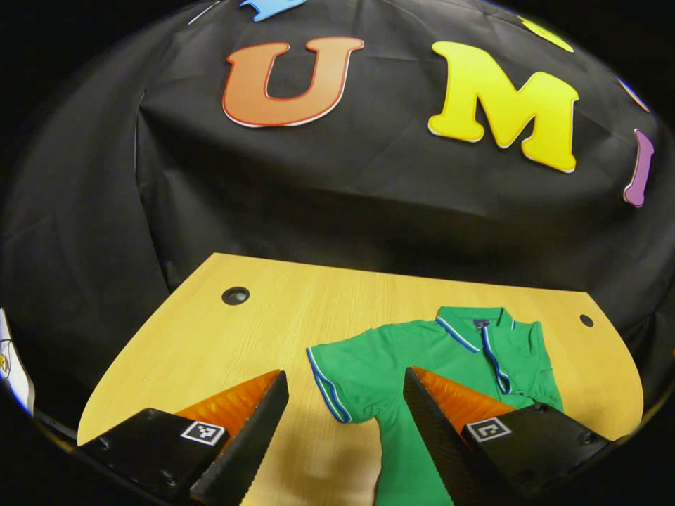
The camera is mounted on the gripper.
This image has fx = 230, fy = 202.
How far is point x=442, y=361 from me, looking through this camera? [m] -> 0.240 meters
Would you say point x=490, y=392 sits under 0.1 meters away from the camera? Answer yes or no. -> no
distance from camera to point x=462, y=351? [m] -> 0.251 meters
